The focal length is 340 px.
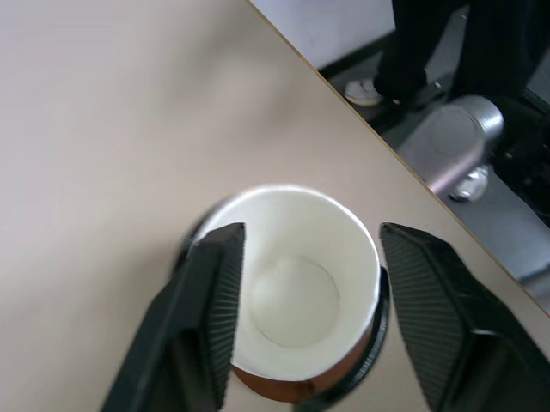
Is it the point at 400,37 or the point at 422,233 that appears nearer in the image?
the point at 422,233

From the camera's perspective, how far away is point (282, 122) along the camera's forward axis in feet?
0.975

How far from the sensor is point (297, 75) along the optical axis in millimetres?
314

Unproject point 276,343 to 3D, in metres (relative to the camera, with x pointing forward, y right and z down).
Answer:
(0.207, 0.001, 0.084)

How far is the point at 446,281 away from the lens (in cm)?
6.7

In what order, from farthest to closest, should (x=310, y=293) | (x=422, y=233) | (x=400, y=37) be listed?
(x=400, y=37), (x=310, y=293), (x=422, y=233)

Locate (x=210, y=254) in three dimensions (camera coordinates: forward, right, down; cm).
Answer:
(7.4, -1.4, 1.0)

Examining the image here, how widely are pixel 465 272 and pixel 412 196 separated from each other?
205 mm

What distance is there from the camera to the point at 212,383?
0.226 ft

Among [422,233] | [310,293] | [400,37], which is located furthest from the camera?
[400,37]

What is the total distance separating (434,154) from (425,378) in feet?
1.164

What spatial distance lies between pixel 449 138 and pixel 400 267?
0.329 metres

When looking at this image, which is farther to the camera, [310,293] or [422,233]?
[310,293]

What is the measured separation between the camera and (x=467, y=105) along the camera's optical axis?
1.173ft

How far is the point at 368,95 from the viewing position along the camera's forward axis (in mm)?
1081

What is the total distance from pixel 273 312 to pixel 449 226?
146mm

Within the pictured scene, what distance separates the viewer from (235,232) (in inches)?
3.48

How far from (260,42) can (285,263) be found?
0.761 feet

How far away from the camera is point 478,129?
0.345 meters

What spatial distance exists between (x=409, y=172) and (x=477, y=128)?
0.134 metres

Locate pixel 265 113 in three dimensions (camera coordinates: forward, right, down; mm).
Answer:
(303, -9, -84)

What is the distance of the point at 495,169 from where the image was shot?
0.359 meters

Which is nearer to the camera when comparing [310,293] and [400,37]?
[310,293]
